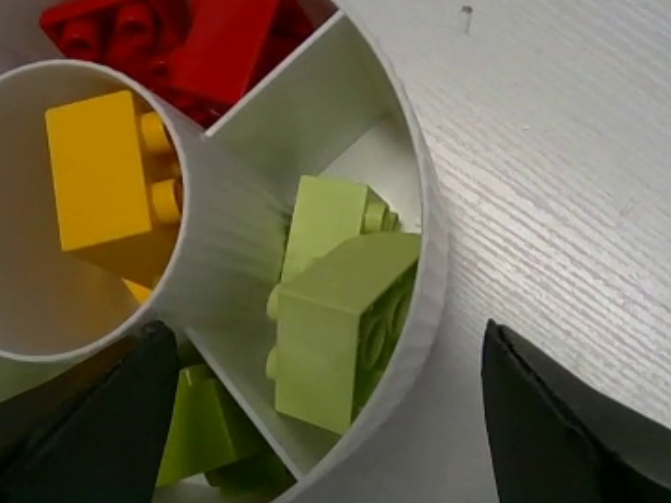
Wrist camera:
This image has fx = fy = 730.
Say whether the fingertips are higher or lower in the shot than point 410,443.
higher

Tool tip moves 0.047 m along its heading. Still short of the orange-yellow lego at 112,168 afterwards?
no

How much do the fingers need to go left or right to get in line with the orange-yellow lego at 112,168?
left: 4.3 cm

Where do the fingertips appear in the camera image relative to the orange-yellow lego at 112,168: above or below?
below

